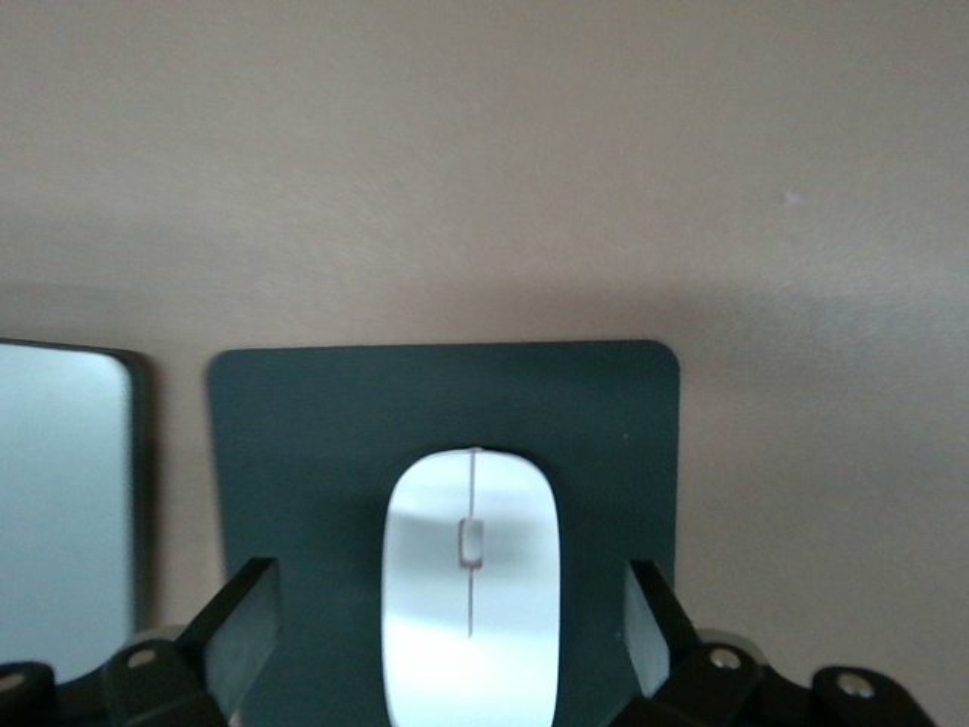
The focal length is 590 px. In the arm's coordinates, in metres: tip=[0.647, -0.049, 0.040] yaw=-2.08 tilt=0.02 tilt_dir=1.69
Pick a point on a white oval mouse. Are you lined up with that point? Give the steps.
White oval mouse: at (470, 597)
Where the gripper would land: (458, 557)
Error right in the picture ≈ 0.003 m
Error up in the picture ≈ -0.014 m
Picture right, in the arm's axes = (cos(yaw), sin(yaw)) = (cos(-2.08), sin(-2.08)) = (-0.487, -0.873)
Picture up, in the arm's axes = (-sin(yaw), cos(yaw)) = (0.873, -0.487)
Move = error right × picture right + error up × picture up = 0.003 × (-0.487, -0.873) + (-0.014) × (0.873, -0.487) = (-0.014, 0.004) m
Goal = tip + move = (0.647, -0.049) + (-0.014, 0.004) = (0.633, -0.045) m
Distance to move = √((-0.014)² + 0.004²) = 0.015 m
Lined up (within 0.02 m)? 0.015 < 0.02, so yes
